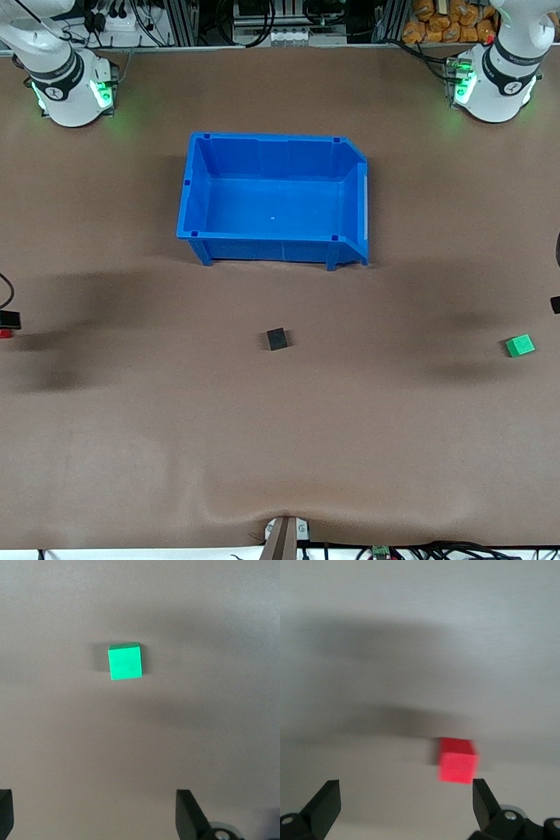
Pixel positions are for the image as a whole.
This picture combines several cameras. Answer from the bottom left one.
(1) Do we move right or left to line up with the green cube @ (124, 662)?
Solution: right
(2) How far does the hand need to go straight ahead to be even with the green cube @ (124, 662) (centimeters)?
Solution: 15 centimeters
